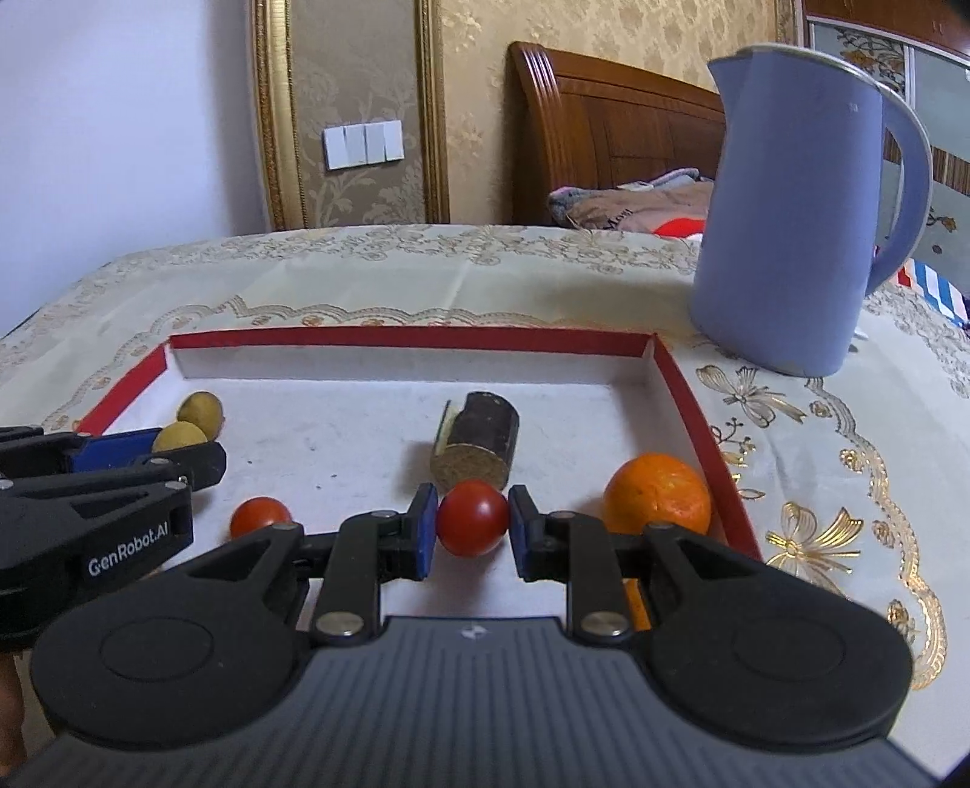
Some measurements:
1. Suppose a robot drags the red-rimmed white tray at (331, 414) a little to the right. Relative to the image, is that toward the centre or away from the centre?
(a) toward the centre (b) away from the centre
a
2. Which side of the image centre has room free of the red-rimmed white tray at (331, 414), left or right?
(a) left (b) right
b
3. Which side of the frame, right or left, would you cut away to lose the red cherry tomato at (473, 513) while keeping the orange at (652, 488)?
(a) left (b) right
a
4. Which half of a mirrored copy of this photo contains the tall lilac kettle at (786, 267), left or right?
(a) left (b) right
a
5. Sweeping the tall lilac kettle at (786, 267) closer to the red cherry tomato at (473, 513): fingers go on which side of the tall lilac kettle at (786, 267), left or right, in the camera view?
(a) right (b) left
a
6. If this were one lens of a stereo pair, which would show the smaller disparity between left and right images: the orange at (652, 488) or the tall lilac kettle at (786, 267)?
(a) the tall lilac kettle (b) the orange
a
